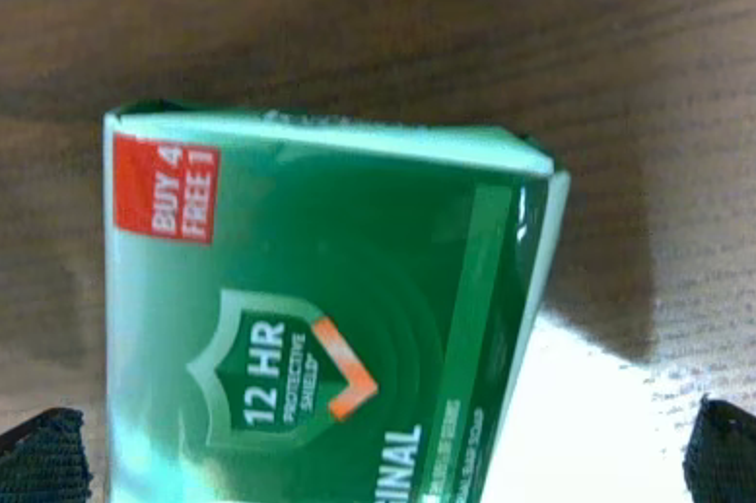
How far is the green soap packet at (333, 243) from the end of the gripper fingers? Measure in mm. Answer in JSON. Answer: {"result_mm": 38}
